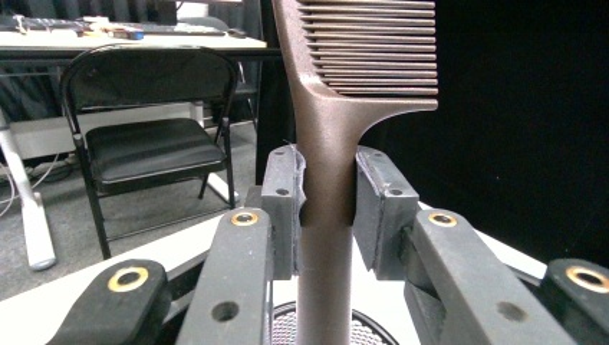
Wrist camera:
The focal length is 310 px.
### Point (66,304) or point (591,130), farther from camera?
A) point (66,304) B) point (591,130)
B

### The black folding chair seen at (144,122) is it farther from camera than the comb seen at (338,108)?
A) No B) Yes
B

### For this image, is the camera closer to point (542,124) or not, when compared with point (329,121)?
A) No B) Yes
A

### Are the camera and point (592,279) separated by more than 6 inches?
A) Yes B) No
B

